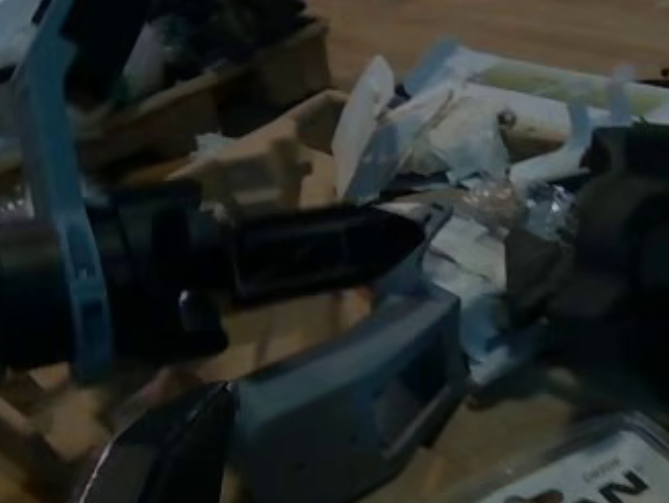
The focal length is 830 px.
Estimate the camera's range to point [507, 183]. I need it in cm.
approx. 36.9 cm
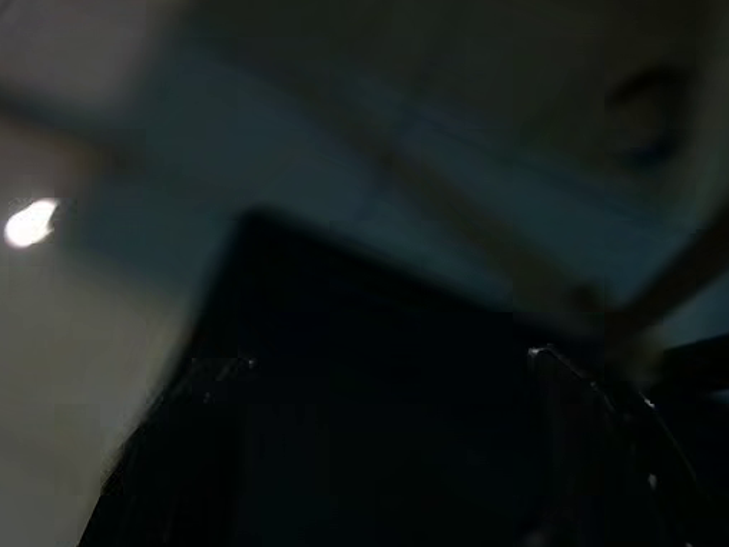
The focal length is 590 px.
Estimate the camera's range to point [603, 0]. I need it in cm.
approx. 97.6 cm
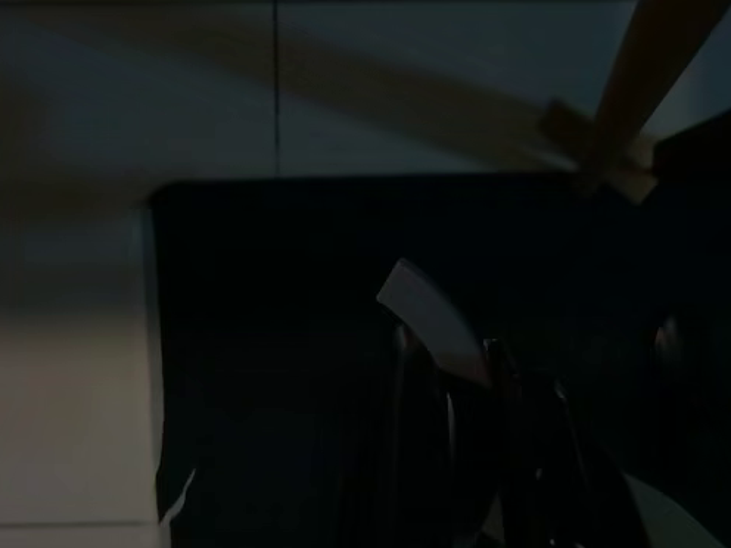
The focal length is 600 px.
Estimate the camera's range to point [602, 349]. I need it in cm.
approx. 65.8 cm
